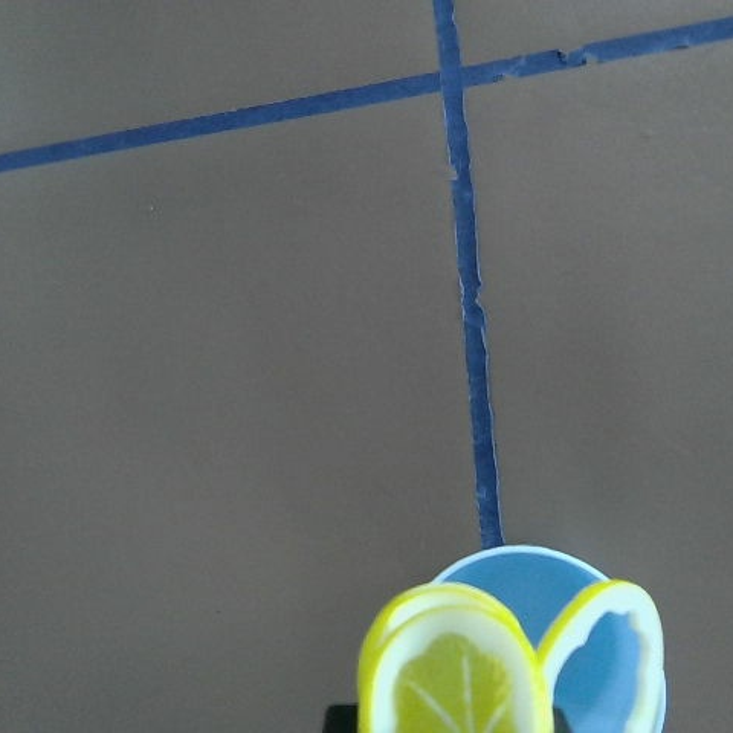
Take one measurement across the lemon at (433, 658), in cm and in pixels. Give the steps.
Physical size ≈ 3.2 cm
Endpoints: (364, 658), (535, 658)
Size in pixels = 535 − 364 = 171 px
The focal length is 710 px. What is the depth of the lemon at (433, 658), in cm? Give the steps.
Depth = focal length × physical size / size in pixels = 710 × 3.2 / 171 = 13.3 cm
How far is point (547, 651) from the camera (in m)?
0.195
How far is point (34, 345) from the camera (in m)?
0.351
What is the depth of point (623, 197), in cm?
29.7
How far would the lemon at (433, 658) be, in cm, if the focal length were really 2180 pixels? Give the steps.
Depth = focal length × physical size / size in pixels = 2180 × 3.2 / 171 = 40.8 cm
